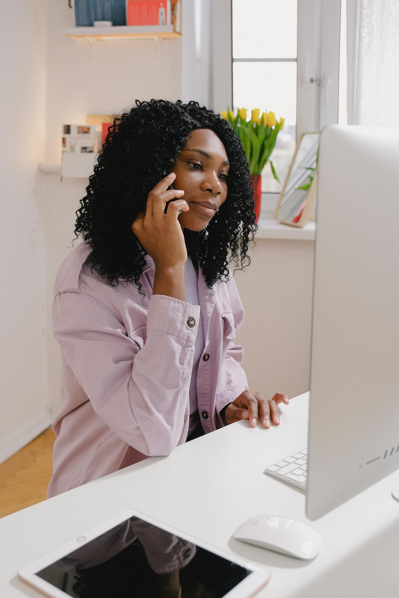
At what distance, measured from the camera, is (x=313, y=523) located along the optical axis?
0.75m

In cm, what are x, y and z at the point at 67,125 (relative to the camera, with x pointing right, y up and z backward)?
(-59, 78, -252)

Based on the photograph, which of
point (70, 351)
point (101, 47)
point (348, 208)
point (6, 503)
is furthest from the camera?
point (101, 47)

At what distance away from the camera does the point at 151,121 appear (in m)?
1.16

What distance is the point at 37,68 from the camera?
8.15 feet

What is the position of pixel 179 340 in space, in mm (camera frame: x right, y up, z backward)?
(-36, -74, -1002)

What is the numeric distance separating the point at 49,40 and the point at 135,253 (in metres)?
1.81

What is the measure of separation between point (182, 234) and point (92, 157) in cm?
153

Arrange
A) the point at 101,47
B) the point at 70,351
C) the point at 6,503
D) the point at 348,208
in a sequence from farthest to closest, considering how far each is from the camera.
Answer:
the point at 101,47
the point at 6,503
the point at 70,351
the point at 348,208

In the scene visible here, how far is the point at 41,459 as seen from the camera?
2420mm

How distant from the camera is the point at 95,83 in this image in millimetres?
2477

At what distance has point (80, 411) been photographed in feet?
3.64

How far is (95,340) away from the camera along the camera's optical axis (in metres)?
1.02

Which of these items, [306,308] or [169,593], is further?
[306,308]

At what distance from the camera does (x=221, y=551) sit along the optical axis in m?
0.66

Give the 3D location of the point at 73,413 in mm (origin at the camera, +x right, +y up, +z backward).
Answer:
(-250, -228, -1121)

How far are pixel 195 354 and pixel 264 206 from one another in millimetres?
1539

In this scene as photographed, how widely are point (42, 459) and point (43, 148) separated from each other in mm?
1402

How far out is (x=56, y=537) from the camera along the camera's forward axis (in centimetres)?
71

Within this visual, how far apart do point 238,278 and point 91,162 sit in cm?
82

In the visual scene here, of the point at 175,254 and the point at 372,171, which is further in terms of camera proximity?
the point at 175,254

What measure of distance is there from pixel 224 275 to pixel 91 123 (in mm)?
1414

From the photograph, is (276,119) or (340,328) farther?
(276,119)
